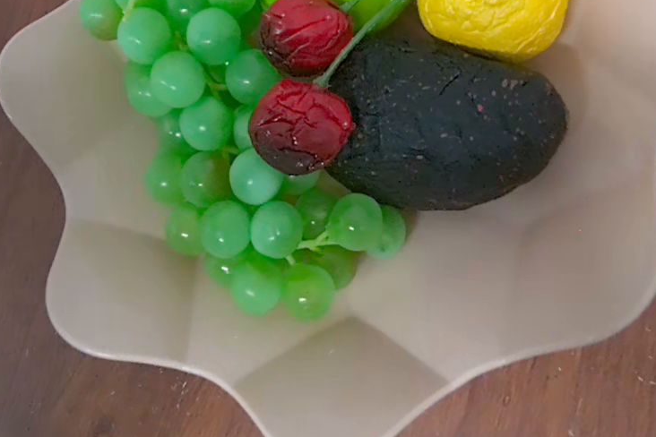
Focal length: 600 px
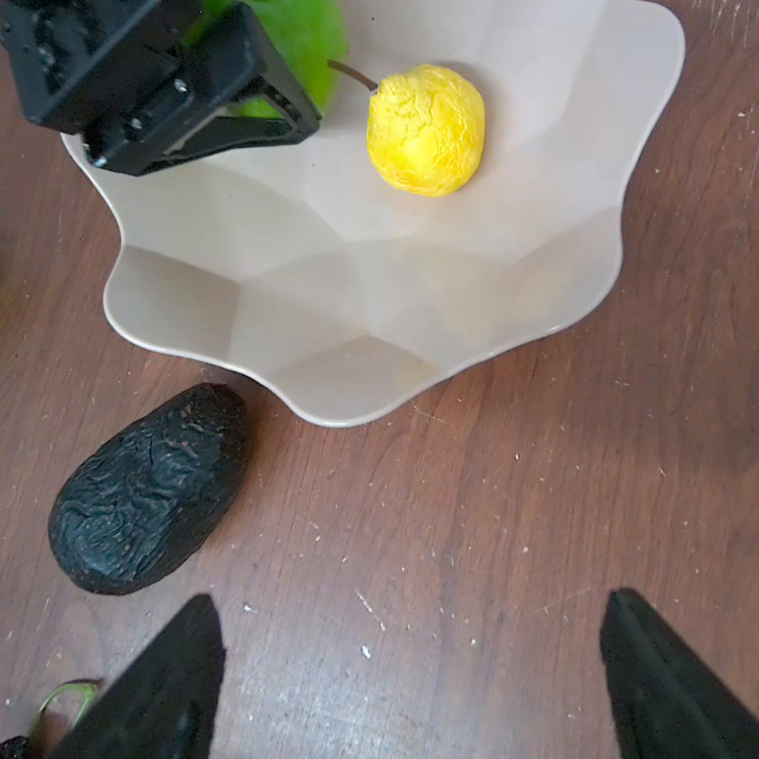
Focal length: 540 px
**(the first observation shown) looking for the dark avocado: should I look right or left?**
right

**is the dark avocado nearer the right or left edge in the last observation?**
left

